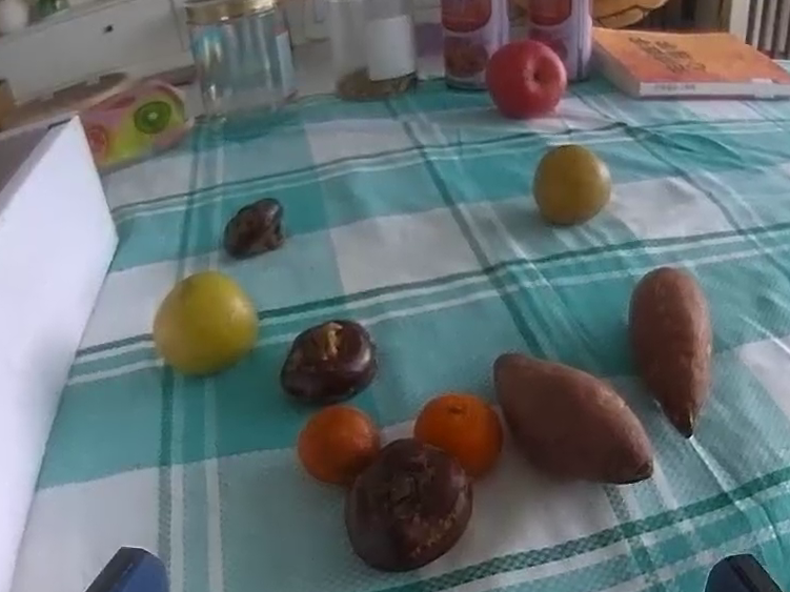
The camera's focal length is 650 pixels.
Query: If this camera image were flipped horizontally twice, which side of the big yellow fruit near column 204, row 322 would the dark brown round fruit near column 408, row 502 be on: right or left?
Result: Right.
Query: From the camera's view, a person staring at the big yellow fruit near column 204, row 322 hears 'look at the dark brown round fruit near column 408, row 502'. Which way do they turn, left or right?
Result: Right.
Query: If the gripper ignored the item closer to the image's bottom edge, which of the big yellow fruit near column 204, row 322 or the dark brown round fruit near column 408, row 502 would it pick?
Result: The big yellow fruit.
